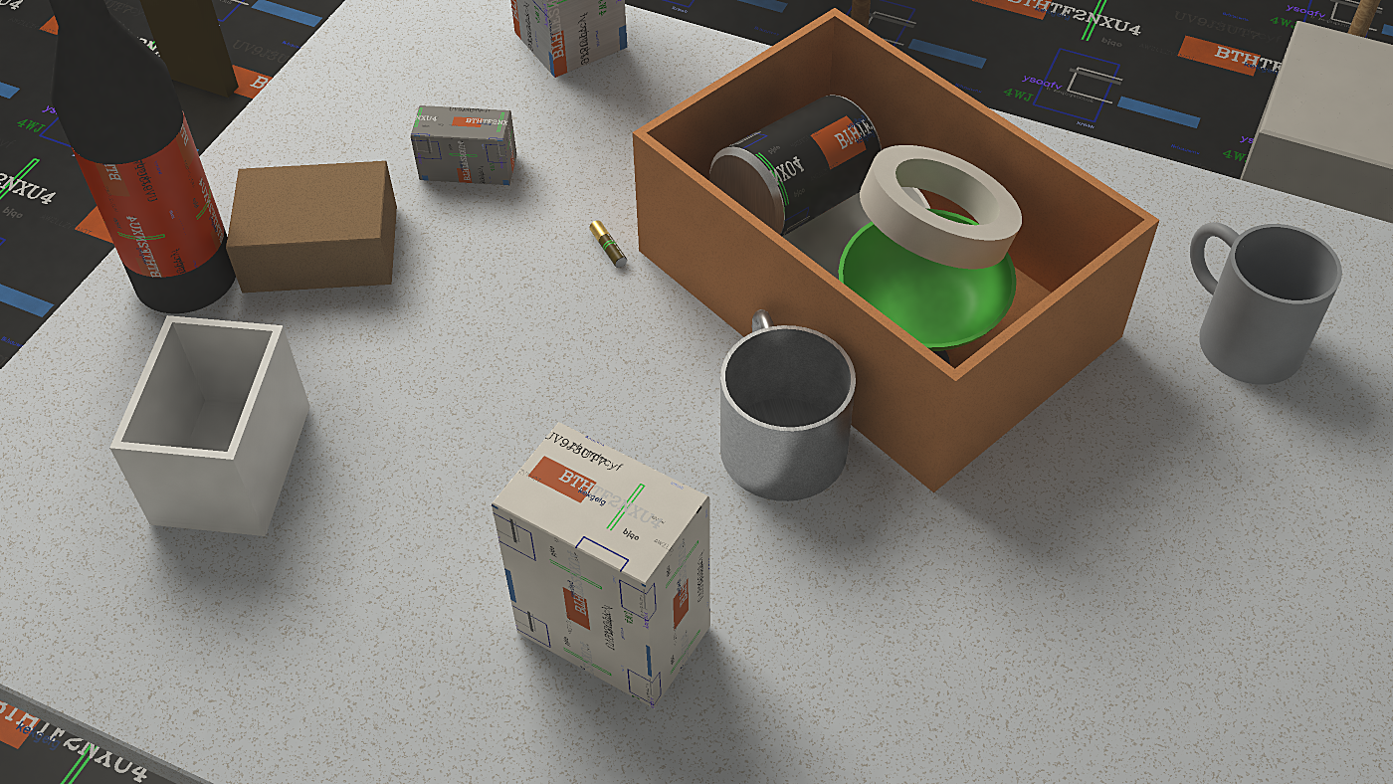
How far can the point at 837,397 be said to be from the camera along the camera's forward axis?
1.047 meters

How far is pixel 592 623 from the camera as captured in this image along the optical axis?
901mm

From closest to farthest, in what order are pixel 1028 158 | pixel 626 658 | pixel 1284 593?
pixel 626 658 → pixel 1284 593 → pixel 1028 158

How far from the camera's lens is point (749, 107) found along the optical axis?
1151 mm

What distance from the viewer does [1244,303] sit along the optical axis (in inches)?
41.12

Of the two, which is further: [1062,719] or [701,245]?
[701,245]

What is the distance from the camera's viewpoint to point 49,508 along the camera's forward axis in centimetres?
103.6

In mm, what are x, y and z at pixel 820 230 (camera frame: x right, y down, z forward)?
(94, -122, 1177)

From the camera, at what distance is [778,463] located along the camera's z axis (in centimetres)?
100.1

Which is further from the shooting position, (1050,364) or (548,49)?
(548,49)

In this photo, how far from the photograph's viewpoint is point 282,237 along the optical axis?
1.118 metres

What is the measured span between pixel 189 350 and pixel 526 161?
1.055 feet

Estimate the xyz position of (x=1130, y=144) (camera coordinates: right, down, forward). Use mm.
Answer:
(706, -402, 2528)

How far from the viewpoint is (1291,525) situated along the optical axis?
3.342 feet

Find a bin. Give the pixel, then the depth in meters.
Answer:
[205, 414], 1.080 meters

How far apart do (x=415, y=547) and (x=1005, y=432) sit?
40.5 cm

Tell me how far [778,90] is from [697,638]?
433mm

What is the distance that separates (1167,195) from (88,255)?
1.767m
